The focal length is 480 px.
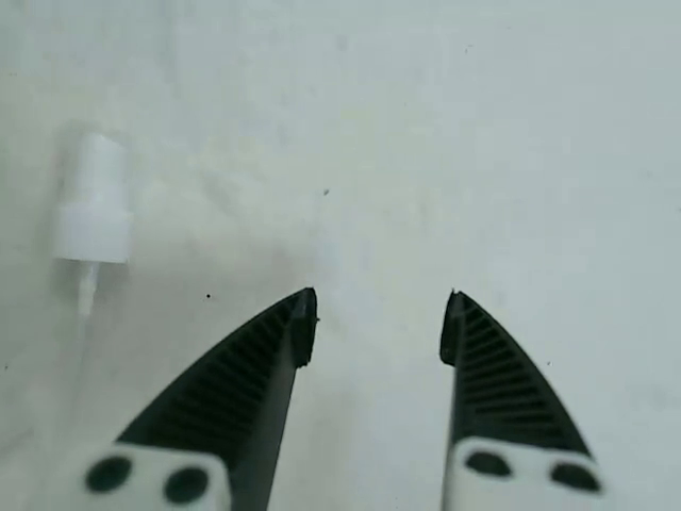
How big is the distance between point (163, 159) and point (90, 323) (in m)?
0.06

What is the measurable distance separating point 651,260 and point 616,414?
66 millimetres

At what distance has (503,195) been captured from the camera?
194mm

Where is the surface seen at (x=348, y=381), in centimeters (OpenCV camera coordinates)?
(-0.2, 4.8, 18.3)

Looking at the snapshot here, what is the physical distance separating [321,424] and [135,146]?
122 millimetres

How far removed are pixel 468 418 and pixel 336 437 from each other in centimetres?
10.4

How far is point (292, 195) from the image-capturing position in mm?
181

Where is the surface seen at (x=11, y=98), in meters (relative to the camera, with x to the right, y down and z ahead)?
(-0.119, -0.055, 0.166)

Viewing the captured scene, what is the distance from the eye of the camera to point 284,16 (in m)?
0.18

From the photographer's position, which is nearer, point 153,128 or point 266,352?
point 266,352

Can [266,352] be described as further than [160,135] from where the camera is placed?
No

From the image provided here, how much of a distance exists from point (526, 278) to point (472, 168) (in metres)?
0.05

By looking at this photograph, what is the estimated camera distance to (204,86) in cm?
17.6

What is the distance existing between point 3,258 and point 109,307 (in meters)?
0.04

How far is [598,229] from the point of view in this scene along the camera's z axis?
200 millimetres

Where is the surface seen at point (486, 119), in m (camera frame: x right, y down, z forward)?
(0.054, -0.055, 0.193)

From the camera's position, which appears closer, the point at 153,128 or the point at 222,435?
the point at 222,435

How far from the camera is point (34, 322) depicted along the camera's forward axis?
16.5cm

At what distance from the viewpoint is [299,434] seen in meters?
0.18

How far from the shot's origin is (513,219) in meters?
0.20

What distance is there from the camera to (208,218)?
0.17 m
